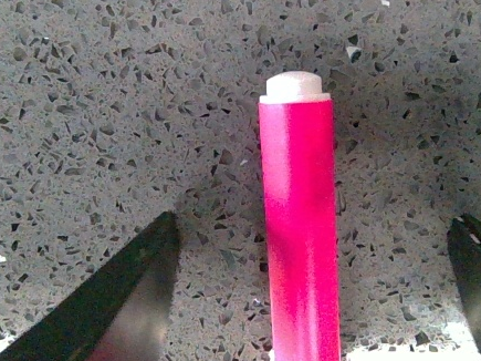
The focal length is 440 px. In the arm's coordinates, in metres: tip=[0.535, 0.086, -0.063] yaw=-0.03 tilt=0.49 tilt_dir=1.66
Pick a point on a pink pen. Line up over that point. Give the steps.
Pink pen: pixel (295, 111)
Spot straight below the gripper: (304, 227)
Offset right in the picture ≈ -0.003 m
Offset up in the picture ≈ 0.026 m
Picture right, in the arm's axes = (cos(yaw), sin(yaw)) = (cos(-0.03), sin(-0.03)) = (1.000, -0.030)
Picture up, in the arm's axes = (-sin(yaw), cos(yaw)) = (0.030, 1.000)
Move = offset right × picture right + offset up × picture up = -0.003 × (1.000, -0.030) + 0.026 × (0.030, 1.000) = (-0.002, 0.026) m
New position = tip + move = (0.535, 0.086) + (-0.002, 0.026) = (0.533, 0.112) m
Length of the move = √((-0.002)² + 0.026²) = 0.026 m
Already lined up (within 0.02 m)? 0.026 ≥ 0.02, so no
